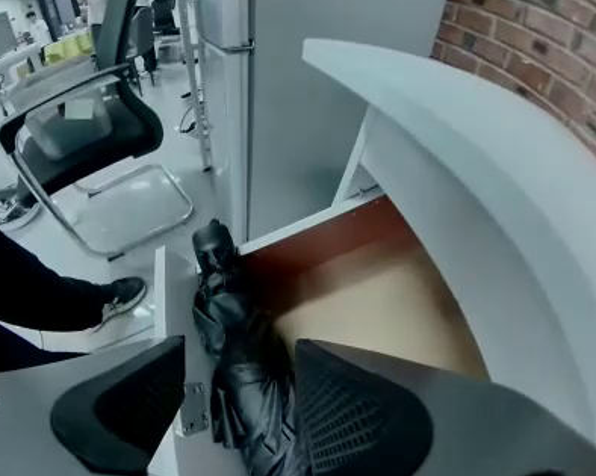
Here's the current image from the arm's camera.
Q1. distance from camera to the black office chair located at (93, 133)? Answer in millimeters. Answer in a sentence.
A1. Along the camera's viewing axis, the black office chair located at (93, 133) is 421 millimeters out.

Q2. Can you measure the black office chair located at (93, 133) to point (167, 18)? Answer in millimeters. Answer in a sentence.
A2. The segment joining the black office chair located at (93, 133) and point (167, 18) has a length of 2859 millimeters.

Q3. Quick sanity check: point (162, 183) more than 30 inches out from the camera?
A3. yep

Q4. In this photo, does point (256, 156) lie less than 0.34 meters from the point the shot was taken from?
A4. nope

